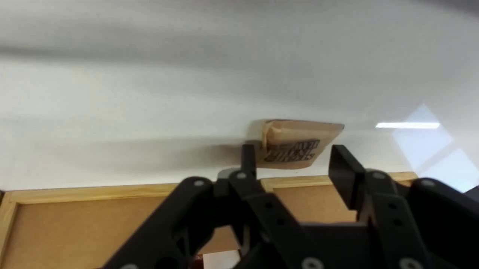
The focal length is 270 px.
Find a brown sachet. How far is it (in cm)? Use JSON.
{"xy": [299, 135], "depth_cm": 16.4}
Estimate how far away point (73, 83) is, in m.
0.116
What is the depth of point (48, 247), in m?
0.154
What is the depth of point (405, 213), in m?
0.092
